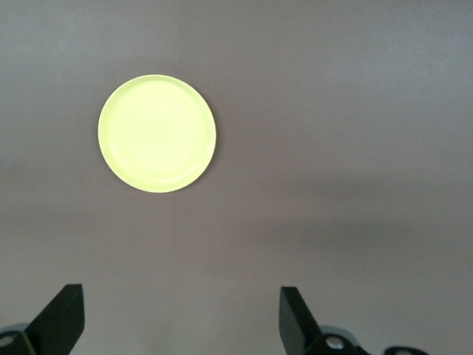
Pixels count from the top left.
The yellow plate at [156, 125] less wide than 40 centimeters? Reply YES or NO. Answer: YES
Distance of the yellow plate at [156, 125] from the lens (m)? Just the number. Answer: 0.534
